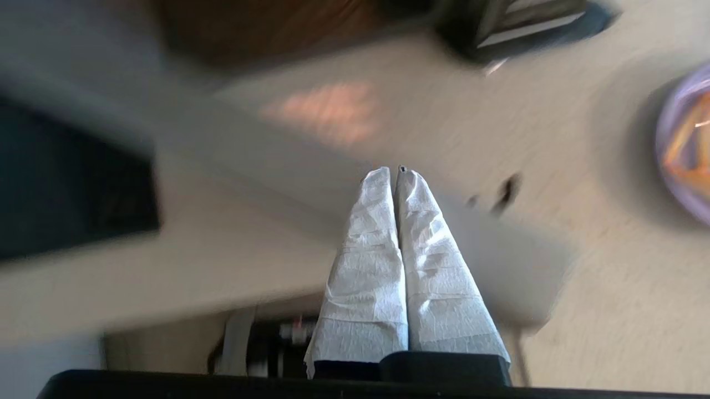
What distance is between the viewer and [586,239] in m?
0.39

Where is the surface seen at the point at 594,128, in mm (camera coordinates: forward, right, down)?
(395, 266, -83)

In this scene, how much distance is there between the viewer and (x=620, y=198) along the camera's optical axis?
385 mm

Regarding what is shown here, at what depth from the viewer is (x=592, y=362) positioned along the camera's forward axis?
0.37 metres

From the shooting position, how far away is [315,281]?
1.359ft

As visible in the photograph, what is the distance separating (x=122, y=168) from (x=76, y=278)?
15.2 cm

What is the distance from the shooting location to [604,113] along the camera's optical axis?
0.39 m

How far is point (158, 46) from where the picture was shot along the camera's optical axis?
40.3 centimetres

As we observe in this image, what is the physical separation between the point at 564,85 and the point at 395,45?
200mm

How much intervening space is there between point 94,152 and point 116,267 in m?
0.15

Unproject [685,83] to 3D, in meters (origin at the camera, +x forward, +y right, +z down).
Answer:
(0.364, 0.338, -0.123)

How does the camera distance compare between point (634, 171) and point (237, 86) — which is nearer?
point (634, 171)

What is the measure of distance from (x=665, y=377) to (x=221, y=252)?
0.50m

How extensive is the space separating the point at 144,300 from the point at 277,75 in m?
0.32

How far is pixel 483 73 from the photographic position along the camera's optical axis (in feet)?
1.38

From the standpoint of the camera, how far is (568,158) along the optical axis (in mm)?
396

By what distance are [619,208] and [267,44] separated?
0.42 m

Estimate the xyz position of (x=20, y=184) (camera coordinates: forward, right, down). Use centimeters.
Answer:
(47.0, -44.5, -2.4)

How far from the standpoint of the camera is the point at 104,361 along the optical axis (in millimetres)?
1151

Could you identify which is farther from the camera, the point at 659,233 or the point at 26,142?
the point at 26,142

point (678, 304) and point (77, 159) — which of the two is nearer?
point (678, 304)
